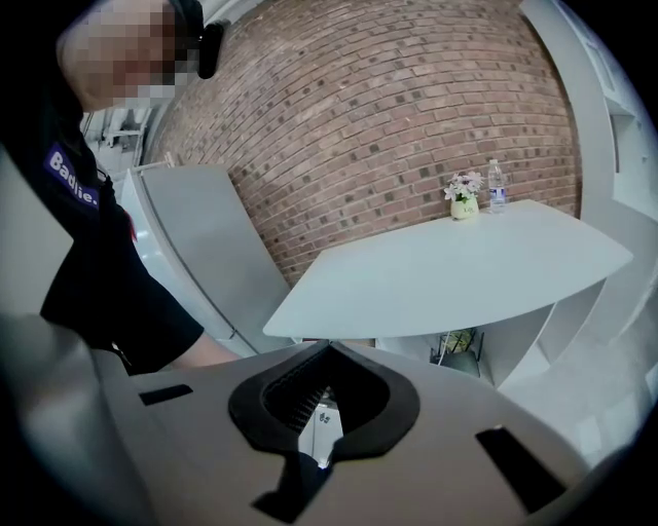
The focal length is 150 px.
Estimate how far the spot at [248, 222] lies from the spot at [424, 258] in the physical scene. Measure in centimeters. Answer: About 92.3 cm.
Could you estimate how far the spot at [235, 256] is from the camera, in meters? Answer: About 0.728 m.
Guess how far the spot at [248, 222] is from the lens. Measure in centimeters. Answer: About 86.2 cm.
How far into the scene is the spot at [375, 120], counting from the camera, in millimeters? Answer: About 529 mm.
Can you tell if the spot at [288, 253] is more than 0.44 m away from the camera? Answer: Yep.
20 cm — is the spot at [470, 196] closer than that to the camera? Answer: Nope.
